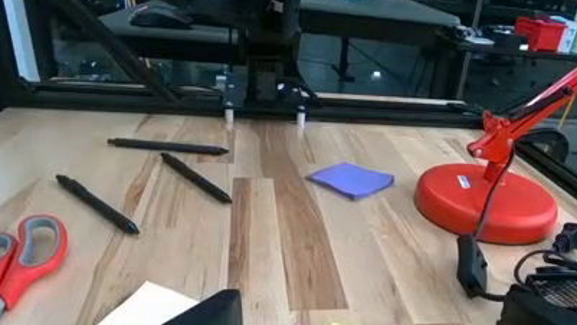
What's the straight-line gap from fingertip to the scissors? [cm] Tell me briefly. It's 32.0 cm.
